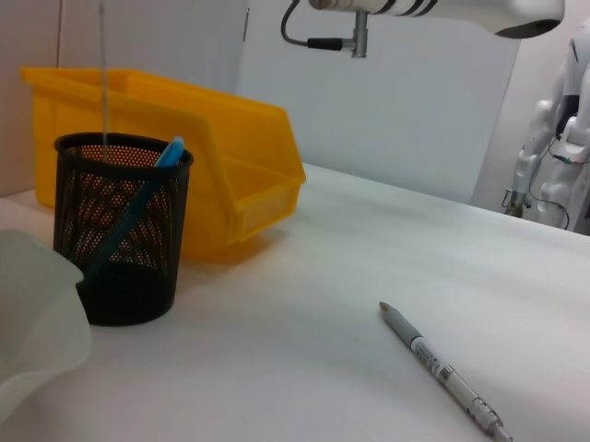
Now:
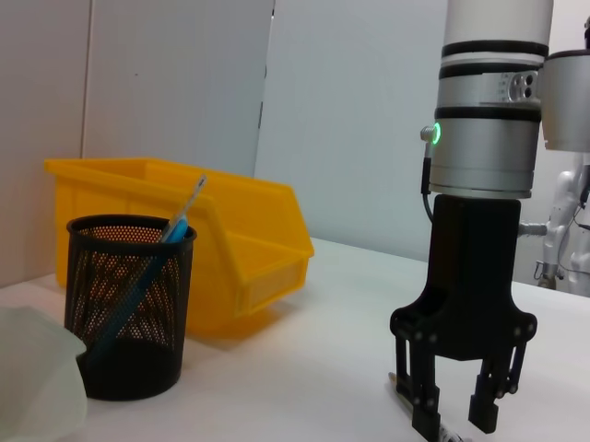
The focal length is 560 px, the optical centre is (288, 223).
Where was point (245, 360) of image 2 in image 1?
[237, 286]
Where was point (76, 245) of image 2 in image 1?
[65, 164]
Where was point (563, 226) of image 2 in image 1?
[536, 156]
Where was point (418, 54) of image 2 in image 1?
out of view
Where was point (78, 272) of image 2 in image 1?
[69, 194]
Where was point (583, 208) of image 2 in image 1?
[558, 139]
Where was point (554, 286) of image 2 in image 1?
[520, 214]
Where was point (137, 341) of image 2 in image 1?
[129, 265]
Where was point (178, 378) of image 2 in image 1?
[172, 304]
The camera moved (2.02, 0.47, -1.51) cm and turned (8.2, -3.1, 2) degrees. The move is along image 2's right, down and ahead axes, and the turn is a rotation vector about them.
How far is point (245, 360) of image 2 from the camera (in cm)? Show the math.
In image 1: (237, 286)
Lens distortion: small
With the camera's turn undone = (237, 286) rotated by (-8.2, 3.1, -2) degrees = (270, 370)
Disparity in x = 270 - 245 = 25 px
Pixels from centre = 270 - 288 = -18 px
Depth = (focal length · move right - pixels from centre · move ahead) / disparity = (560 · 2.02 - (-18) · (-1.51)) / 25 = (1131.2 - 27.18) / 25 = 1104.02 / 25 = 44.2 cm
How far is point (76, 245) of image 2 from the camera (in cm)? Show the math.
In image 1: (65, 164)
Lens distortion: small
With the camera's turn undone = (65, 164) rotated by (-8.2, 3.1, -2) degrees = (100, 252)
Disparity in x = 100 - 76 = 24 px
Pixels from centre = 100 - 288 = -188 px
Depth = (focal length · move right - pixels from centre · move ahead) / disparity = (560 · 2.02 - (-188) · (-1.51)) / 24 = (1131.2 - 283.88) / 24 = 847.32 / 24 = 35.3 cm
